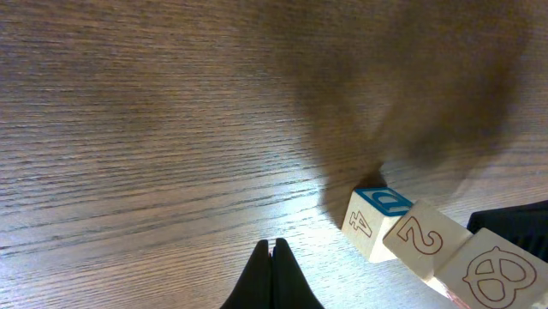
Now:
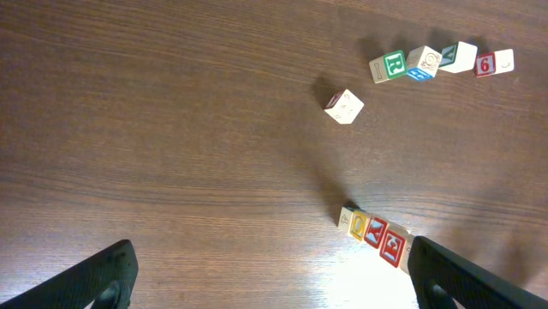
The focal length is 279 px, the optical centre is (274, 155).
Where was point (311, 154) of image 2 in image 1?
[281, 72]
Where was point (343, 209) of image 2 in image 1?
[355, 198]
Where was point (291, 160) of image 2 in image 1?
[224, 98]
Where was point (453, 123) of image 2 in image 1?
out of view
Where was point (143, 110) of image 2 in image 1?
out of view
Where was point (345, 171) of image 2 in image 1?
[366, 111]
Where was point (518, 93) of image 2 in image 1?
out of view
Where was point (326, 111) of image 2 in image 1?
out of view
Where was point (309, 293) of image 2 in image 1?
out of view
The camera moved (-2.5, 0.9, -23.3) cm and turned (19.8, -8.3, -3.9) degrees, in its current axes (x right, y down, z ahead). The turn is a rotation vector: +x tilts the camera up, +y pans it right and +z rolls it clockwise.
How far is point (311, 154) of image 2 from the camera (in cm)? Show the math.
In image 1: (281, 72)
Lens distortion: small
Without the rotation = (281, 72) rotated by (-19.8, 8.3, 3.9) degrees = (323, 172)
Parallax in y = 172 - 154 = 18 px
Pixels from centre = 172 - 155 = 17 px
Depth = (focal length * move down - pixels from centre * move ahead) / parallax = (279 * 0.9 - 17 * (-23.3)) / 18 = (251.1 - (-396.1)) / 18 = 647.2 / 18 = 36.0 cm
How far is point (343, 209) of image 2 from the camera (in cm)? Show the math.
In image 1: (355, 198)
Lens distortion: small
Without the rotation = (355, 198) rotated by (-19.8, 8.3, 3.9) degrees = (408, 322)
Parallax in y = 322 - 209 = 113 px
Pixels from centre = 322 - 155 = 167 px
Depth = (focal length * move down - pixels from centre * move ahead) / parallax = (279 * 0.9 - 167 * (-23.3)) / 113 = (251.1 - (-3891.1)) / 113 = 4142.2 / 113 = 36.7 cm
